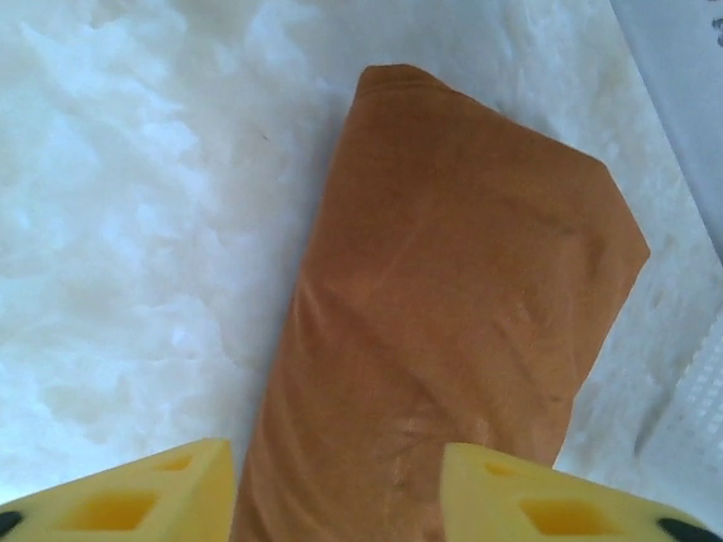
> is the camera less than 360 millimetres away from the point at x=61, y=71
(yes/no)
yes
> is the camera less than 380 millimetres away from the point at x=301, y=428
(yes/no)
yes
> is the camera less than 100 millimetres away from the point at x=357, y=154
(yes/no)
no
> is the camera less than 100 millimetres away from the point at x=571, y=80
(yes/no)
no
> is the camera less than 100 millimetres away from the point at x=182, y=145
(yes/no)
no
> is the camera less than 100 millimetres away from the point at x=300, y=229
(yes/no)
no
